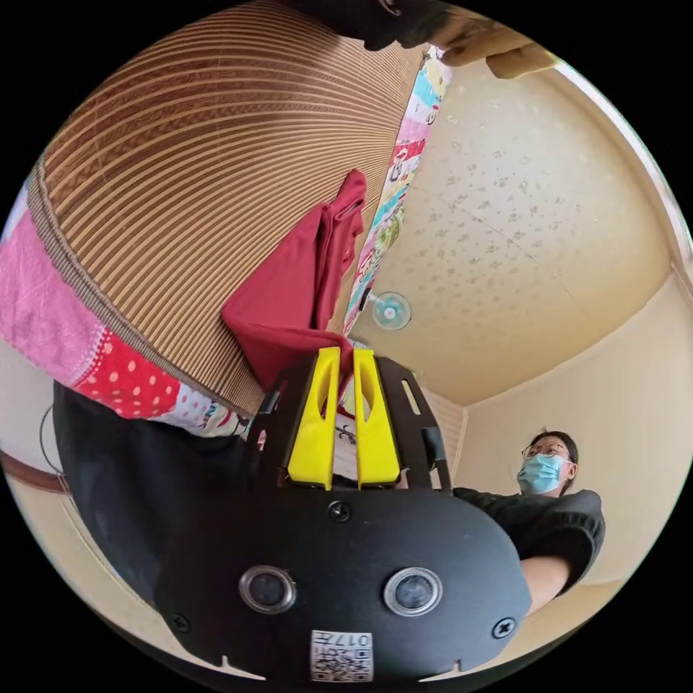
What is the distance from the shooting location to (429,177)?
1.06 meters
